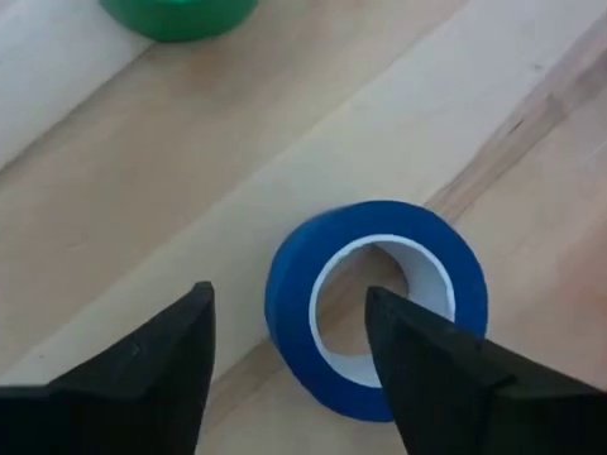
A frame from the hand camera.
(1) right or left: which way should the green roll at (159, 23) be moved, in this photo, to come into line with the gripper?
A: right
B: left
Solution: A
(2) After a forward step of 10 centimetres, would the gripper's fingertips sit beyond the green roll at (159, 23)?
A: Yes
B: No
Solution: A
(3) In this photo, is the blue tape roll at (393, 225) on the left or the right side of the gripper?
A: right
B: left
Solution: A
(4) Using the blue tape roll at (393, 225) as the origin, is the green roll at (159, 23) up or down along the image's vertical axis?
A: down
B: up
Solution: B
